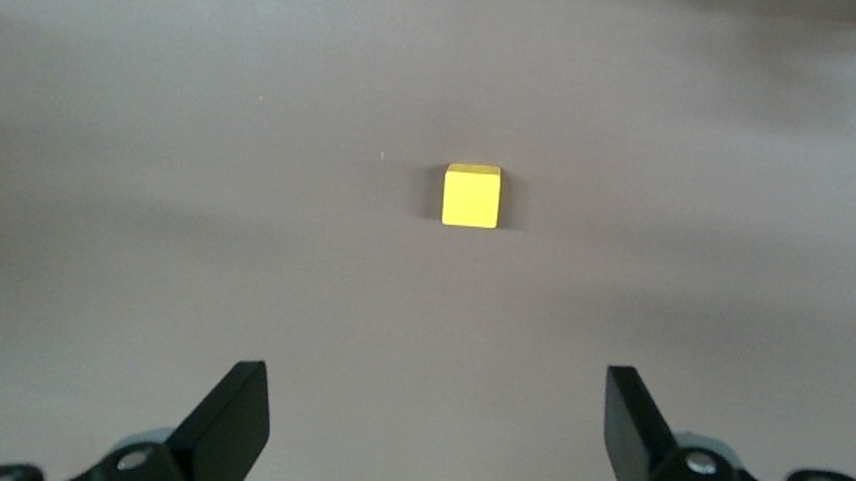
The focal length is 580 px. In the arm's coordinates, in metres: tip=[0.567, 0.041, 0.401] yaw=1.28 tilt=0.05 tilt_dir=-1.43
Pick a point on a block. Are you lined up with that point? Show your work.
Block: at (472, 195)
Spot straight below the gripper: (483, 182)
Error right in the picture ≈ -0.010 m
Error up in the picture ≈ -0.011 m
Picture right, in the arm's axes = (cos(yaw), sin(yaw)) = (cos(1.28), sin(1.28)) = (0.287, 0.958)
Picture up, in the arm's axes = (-sin(yaw), cos(yaw)) = (-0.958, 0.287)
Move = error right · picture right + error up · picture up = -0.010 · (0.287, 0.958) + (-0.011) · (-0.958, 0.287) = (0.008, -0.013) m
Goal = tip + move = (0.567, 0.041) + (0.008, -0.013) = (0.575, 0.028) m
Length of the move = √(0.008² + (-0.013)²) = 0.015 m
Lined up (within 0.02 m)? 0.015 < 0.02, so yes
